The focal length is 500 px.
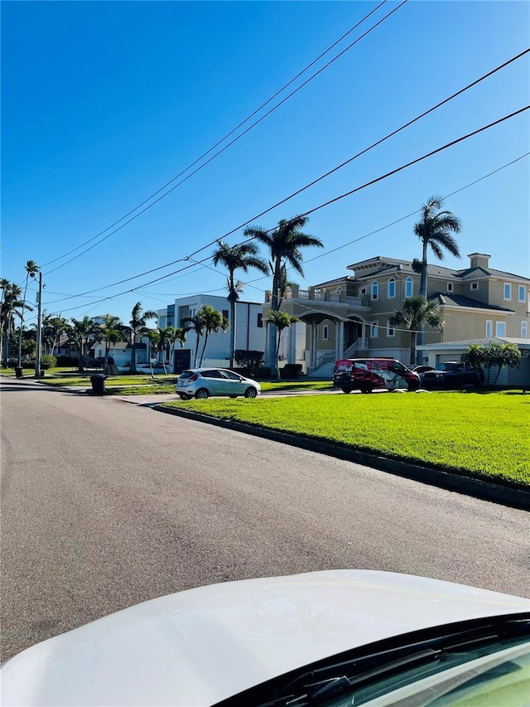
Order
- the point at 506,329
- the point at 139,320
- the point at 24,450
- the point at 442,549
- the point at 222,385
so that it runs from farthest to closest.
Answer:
the point at 139,320
the point at 506,329
the point at 222,385
the point at 24,450
the point at 442,549

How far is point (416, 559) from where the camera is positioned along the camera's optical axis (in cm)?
465

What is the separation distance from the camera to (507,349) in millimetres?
28891

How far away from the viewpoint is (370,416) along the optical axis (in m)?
14.4

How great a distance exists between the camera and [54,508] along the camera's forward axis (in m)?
5.95

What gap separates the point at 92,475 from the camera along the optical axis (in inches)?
302

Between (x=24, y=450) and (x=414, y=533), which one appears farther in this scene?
(x=24, y=450)

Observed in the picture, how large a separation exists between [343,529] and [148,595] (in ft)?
8.12

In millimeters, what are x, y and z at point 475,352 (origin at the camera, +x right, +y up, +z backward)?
(12310, 48, -28938)

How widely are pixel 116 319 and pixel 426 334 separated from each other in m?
33.6

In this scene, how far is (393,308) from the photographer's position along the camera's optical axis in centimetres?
4444

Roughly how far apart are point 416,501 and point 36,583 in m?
4.88

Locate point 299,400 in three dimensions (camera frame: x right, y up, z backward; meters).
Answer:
(1.41, -1.94, -20.36)

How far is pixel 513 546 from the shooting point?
5148 millimetres

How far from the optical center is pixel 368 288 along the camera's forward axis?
4753cm

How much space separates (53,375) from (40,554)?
47648 mm

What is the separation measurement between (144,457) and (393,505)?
4706mm

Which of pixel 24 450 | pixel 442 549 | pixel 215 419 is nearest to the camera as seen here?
pixel 442 549

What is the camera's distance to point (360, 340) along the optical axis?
45594mm

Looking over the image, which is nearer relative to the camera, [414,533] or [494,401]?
[414,533]

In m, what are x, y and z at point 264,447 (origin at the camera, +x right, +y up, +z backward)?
(-0.01, -2.07, -10.86)

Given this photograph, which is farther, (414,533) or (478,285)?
(478,285)

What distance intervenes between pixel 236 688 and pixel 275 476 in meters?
6.63
